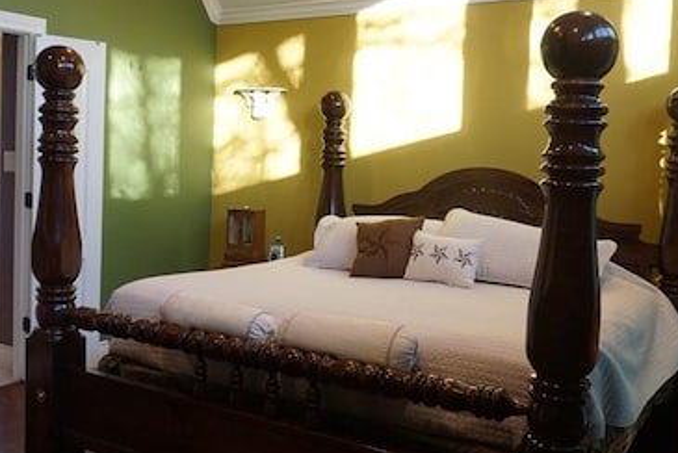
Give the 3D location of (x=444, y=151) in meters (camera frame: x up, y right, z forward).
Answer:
(0.46, 0.64, 4.54)

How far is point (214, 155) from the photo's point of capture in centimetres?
544

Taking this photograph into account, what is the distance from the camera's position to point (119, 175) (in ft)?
15.3

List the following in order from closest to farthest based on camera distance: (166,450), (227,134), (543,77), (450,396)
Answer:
(450,396) → (166,450) → (543,77) → (227,134)

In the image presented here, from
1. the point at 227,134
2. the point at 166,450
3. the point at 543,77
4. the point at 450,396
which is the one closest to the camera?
the point at 450,396

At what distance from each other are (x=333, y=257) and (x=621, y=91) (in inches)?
70.0

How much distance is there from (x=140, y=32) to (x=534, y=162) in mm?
2610

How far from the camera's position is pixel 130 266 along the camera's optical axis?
4830 millimetres

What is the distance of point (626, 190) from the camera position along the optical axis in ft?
13.3

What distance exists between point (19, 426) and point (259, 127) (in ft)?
8.54

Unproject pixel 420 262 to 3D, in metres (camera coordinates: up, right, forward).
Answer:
(-0.17, 0.39, 3.56)

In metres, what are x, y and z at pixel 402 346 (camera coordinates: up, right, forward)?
(-0.35, 0.18, 2.21)

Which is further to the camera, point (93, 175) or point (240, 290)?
point (93, 175)

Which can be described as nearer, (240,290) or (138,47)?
(240,290)

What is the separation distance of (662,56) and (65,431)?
3386mm

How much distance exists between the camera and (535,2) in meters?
4.22

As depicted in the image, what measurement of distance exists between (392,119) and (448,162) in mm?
469

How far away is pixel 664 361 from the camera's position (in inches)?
116

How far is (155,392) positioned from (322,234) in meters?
1.68

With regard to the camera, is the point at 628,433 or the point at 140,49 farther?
the point at 140,49

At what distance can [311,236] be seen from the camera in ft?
16.7

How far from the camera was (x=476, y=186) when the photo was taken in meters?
4.27

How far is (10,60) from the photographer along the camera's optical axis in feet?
13.7
